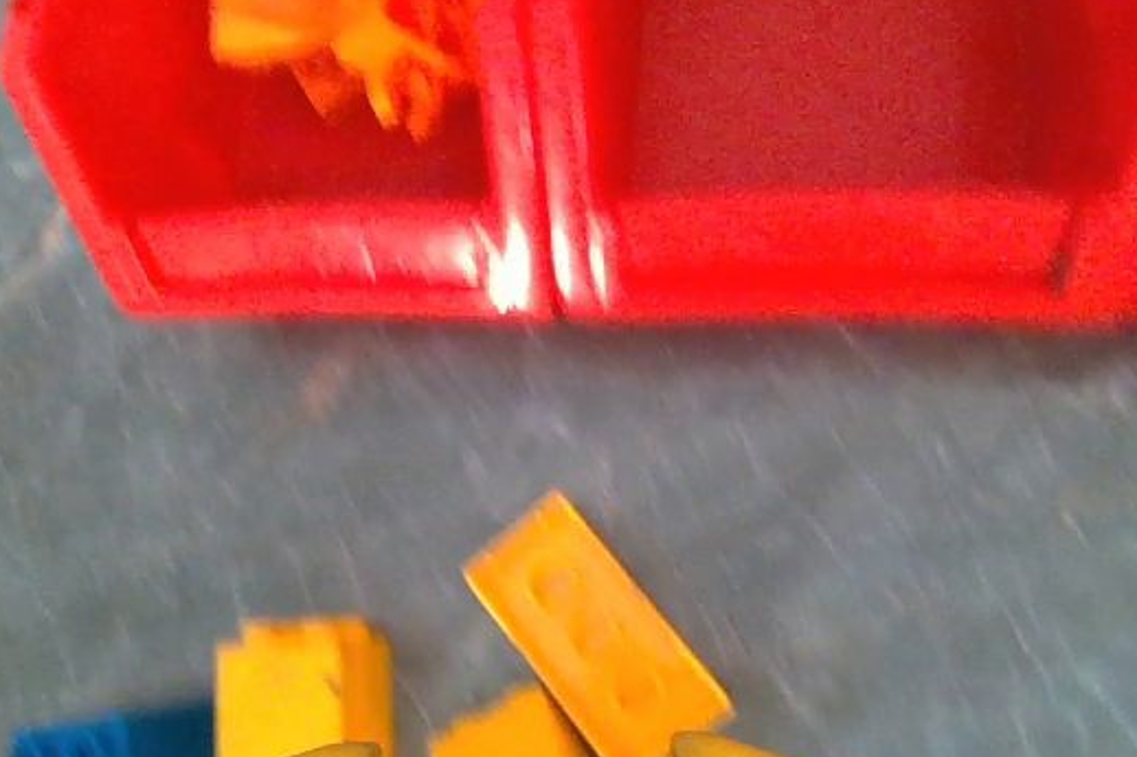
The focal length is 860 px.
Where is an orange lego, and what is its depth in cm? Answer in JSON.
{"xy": [615, 665], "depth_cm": 20.1}
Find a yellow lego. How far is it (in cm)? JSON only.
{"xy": [299, 687], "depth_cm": 19.9}
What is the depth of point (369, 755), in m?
0.088
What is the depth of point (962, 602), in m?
0.199
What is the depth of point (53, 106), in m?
0.194
